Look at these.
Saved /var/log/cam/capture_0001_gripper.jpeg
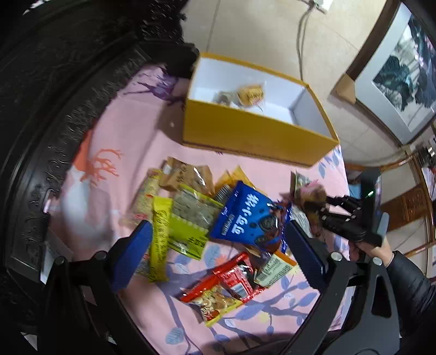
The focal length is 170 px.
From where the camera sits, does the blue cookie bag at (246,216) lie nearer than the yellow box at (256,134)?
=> yes
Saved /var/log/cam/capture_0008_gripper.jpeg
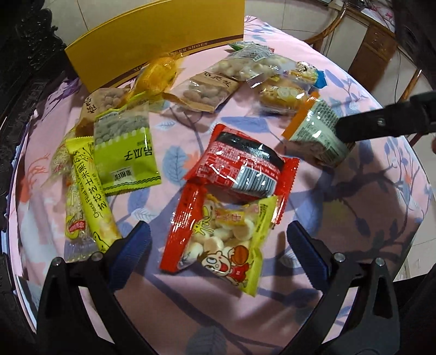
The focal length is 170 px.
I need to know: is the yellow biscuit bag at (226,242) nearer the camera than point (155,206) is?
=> yes
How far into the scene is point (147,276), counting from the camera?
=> 11.1cm
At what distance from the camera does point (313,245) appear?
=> 7.5cm
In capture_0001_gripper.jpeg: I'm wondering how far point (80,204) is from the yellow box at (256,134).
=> 35.8cm
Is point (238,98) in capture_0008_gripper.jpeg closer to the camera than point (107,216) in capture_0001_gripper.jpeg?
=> yes
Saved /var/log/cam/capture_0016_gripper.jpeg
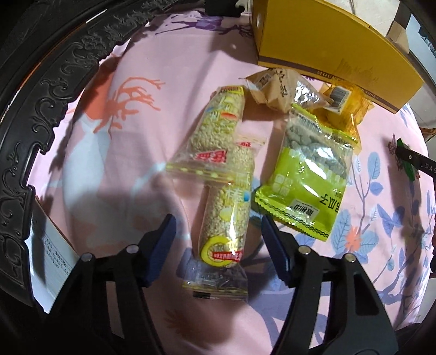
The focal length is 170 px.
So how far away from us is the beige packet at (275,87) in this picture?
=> 12.9cm
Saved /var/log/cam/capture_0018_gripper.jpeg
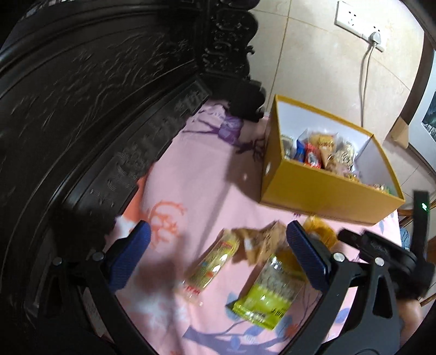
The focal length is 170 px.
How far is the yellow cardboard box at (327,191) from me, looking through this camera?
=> 22.0cm
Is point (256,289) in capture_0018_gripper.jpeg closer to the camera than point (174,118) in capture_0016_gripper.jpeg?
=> no
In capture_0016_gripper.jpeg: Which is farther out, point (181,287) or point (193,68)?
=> point (193,68)
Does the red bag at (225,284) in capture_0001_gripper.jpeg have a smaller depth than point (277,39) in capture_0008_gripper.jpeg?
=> yes
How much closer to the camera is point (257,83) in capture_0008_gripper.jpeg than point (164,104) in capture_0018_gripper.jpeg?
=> 13.8cm
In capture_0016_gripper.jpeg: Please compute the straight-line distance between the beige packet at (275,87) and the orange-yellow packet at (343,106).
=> 8.2cm
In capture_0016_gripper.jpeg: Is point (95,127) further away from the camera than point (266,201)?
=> yes
